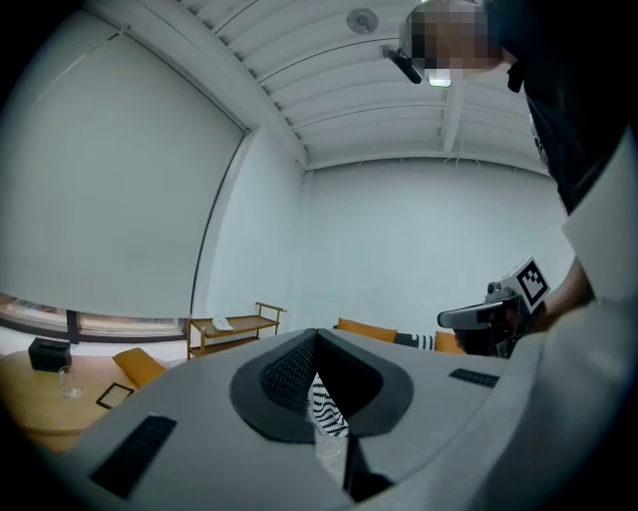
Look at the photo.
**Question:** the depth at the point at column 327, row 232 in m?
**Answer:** 1.76

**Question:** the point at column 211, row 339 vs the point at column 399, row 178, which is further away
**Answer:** point at column 399, row 178

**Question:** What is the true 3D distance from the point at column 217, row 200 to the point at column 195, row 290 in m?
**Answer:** 0.76

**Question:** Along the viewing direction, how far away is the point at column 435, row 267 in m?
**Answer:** 1.24

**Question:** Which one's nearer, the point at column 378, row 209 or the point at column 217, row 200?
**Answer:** point at column 217, row 200

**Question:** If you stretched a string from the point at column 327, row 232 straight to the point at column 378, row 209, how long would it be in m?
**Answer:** 0.64

